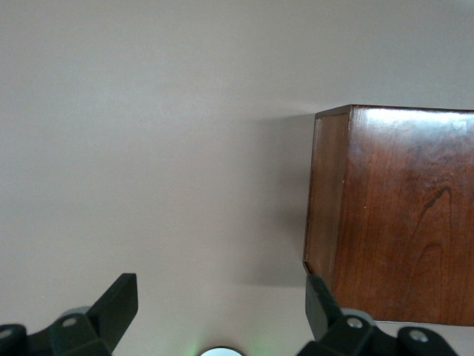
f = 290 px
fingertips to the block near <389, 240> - 14.7in.
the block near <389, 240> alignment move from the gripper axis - 9.6in right, then 2.2in down.
